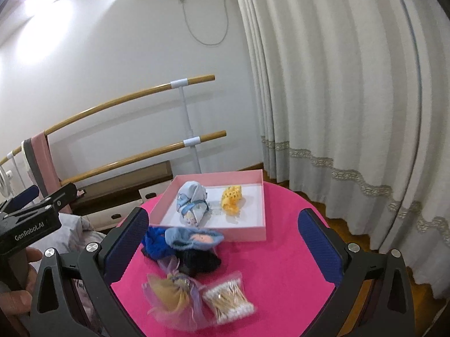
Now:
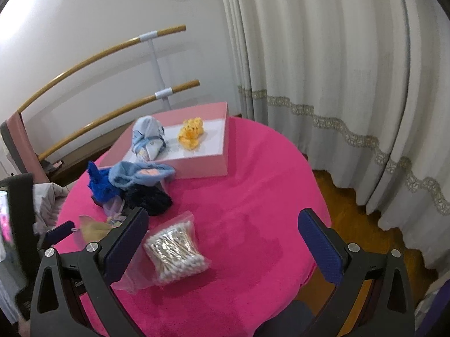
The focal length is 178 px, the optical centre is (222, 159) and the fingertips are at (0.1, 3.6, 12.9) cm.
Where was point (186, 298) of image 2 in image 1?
[236, 333]
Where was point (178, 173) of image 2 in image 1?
[225, 238]
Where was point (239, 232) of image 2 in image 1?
[279, 287]
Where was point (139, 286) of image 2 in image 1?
[200, 327]
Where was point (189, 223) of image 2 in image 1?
[239, 280]
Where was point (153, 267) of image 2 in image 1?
[212, 313]
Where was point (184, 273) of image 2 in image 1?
[237, 317]
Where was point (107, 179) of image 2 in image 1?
[164, 240]
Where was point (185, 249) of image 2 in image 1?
[238, 299]
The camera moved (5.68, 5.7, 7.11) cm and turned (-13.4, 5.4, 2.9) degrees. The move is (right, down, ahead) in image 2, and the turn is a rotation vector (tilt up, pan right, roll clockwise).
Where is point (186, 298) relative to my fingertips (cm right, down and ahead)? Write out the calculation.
In image 1: (236, 333)
Lens distortion: too large to triangulate
Depth by eye ≈ 15.8 cm
Right of the camera ≈ -4.3 cm
Down from the camera ≈ 16.2 cm
Offset = (right, down, depth) - fingertips = (-4.3, 16.2, 15.8) - (0.1, 3.6, 12.9) = (-4.4, 12.6, 2.9) cm
Would closing now pinch that exact spot? no
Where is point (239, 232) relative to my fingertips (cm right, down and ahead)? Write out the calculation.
In image 1: (279, 287)
Lens distortion: too large to triangulate
Depth by eye ≈ 22.1 cm
Right of the camera ≈ 2.2 cm
Down from the camera ≈ 9.7 cm
Offset = (right, down, depth) - fingertips = (2.2, 9.7, 22.1) - (0.1, 3.6, 12.9) = (2.1, 6.1, 9.2) cm
Would closing now pinch that exact spot? no
